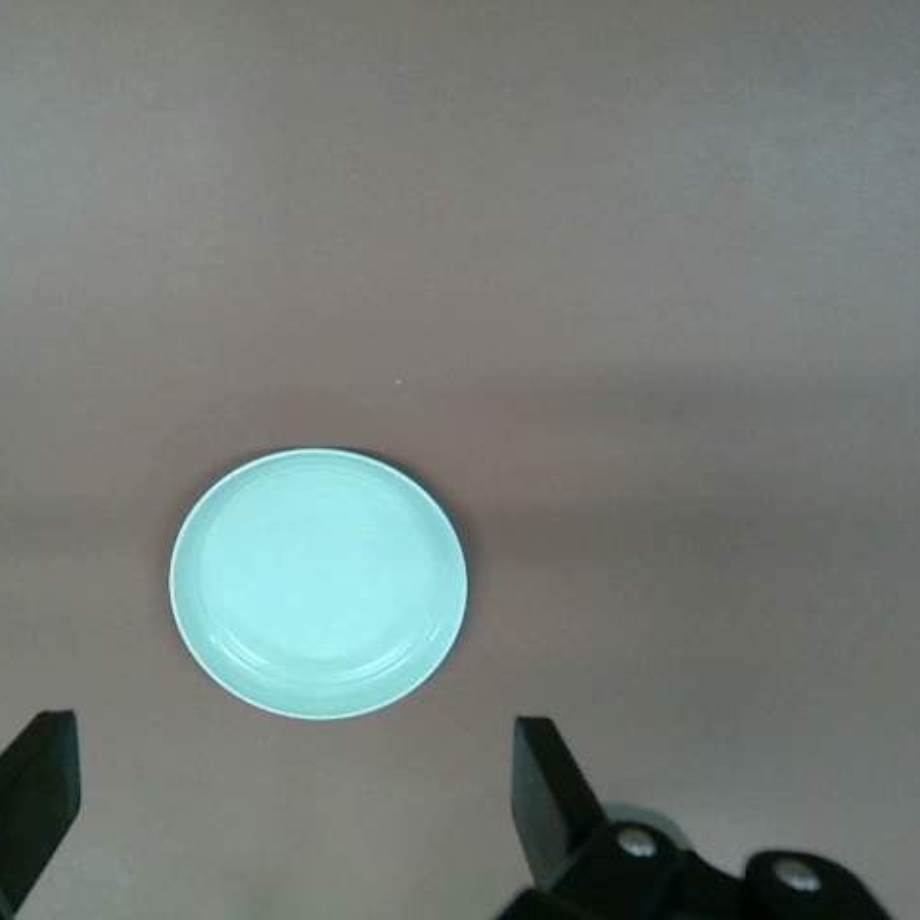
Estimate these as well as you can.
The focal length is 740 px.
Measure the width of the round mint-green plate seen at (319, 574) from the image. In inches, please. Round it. I'd put it at 8in.
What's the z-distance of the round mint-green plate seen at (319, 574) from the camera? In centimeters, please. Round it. Close to 51cm.
